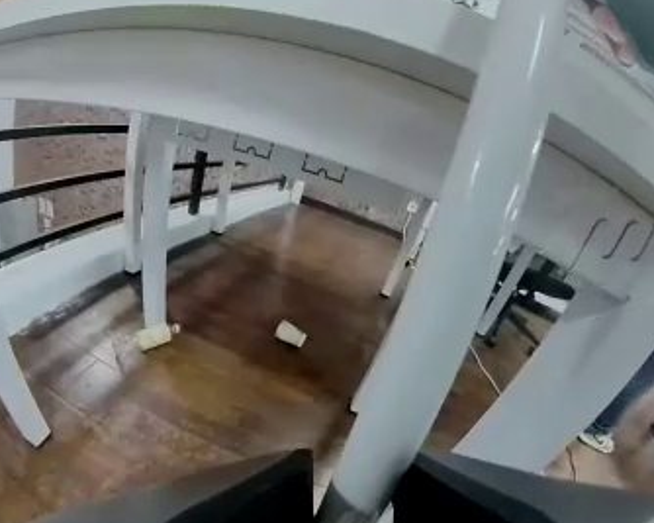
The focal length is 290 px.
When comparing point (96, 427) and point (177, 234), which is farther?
point (177, 234)

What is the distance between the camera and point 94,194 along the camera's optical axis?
3.763 meters

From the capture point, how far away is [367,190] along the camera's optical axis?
503 millimetres

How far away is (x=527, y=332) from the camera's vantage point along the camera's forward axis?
191.8 centimetres

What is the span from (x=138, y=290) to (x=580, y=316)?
131.3cm

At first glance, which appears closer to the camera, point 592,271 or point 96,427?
point 592,271

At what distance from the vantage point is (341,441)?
740mm

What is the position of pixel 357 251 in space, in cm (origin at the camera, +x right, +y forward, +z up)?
(23.5, 230.4, 7.9)

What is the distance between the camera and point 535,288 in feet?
6.186

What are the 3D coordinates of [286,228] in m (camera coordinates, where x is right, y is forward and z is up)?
(-0.311, 2.309, 0.261)

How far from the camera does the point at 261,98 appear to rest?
0.133m

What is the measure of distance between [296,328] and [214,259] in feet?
2.098

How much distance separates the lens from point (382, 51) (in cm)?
10.3

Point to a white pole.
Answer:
(482, 169)

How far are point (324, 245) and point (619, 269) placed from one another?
208.2 cm

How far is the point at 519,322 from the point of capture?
2.031m

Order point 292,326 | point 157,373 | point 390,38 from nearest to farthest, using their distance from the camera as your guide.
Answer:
point 390,38
point 157,373
point 292,326

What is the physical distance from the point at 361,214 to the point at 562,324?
10.209ft
